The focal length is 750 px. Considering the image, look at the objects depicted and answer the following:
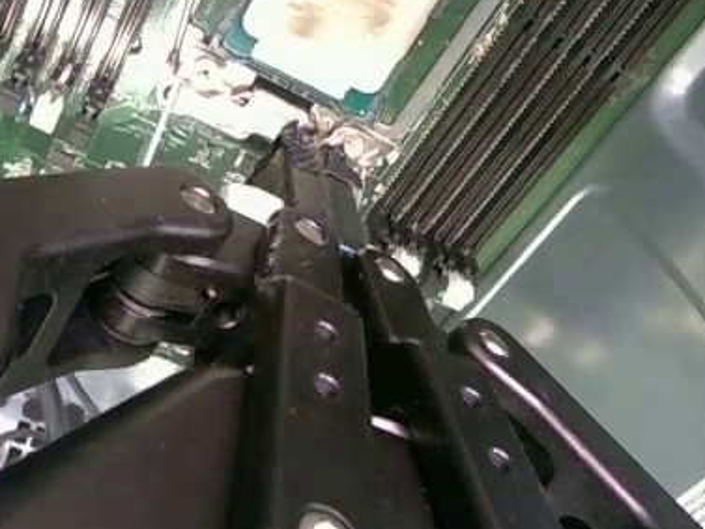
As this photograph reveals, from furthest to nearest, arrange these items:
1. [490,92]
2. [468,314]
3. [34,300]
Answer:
[468,314]
[490,92]
[34,300]

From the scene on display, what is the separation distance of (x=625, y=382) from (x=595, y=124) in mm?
78

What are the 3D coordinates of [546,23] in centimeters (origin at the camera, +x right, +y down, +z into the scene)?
(5.2, -6.5, 20.6)

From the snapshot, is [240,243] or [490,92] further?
[490,92]

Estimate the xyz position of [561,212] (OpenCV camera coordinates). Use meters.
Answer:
(0.063, -0.016, 0.237)

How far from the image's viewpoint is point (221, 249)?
11.5cm

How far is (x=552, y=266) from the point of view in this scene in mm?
232

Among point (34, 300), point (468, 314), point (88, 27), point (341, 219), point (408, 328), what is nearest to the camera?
point (34, 300)

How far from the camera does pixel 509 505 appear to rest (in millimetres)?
81

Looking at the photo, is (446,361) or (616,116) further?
(616,116)

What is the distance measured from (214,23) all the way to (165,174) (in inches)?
3.73

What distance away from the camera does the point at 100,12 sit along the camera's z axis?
0.188m

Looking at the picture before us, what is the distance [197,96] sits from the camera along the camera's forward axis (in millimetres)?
201

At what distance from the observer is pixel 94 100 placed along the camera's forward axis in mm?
196

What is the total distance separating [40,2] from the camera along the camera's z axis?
183mm

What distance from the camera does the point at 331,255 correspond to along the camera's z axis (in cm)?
12.7

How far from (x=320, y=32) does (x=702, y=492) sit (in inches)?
5.35

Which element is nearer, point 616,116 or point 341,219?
point 341,219

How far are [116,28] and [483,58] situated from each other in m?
0.101

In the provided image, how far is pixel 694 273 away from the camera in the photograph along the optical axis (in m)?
0.186

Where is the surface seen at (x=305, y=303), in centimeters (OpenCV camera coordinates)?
(-0.6, 0.5, 9.7)

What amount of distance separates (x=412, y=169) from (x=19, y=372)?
6.12 inches

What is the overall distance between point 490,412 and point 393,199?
0.139m
